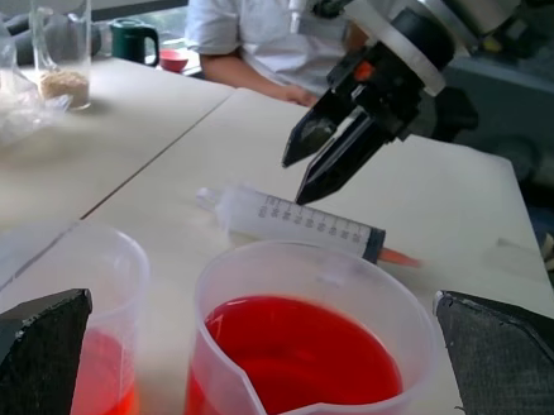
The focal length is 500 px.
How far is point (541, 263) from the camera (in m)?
0.452
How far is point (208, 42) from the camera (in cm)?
102.3
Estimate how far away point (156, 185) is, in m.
0.456
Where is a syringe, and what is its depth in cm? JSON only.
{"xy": [256, 214], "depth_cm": 39.1}
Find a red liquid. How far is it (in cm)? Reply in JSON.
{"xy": [306, 375], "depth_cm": 23.9}
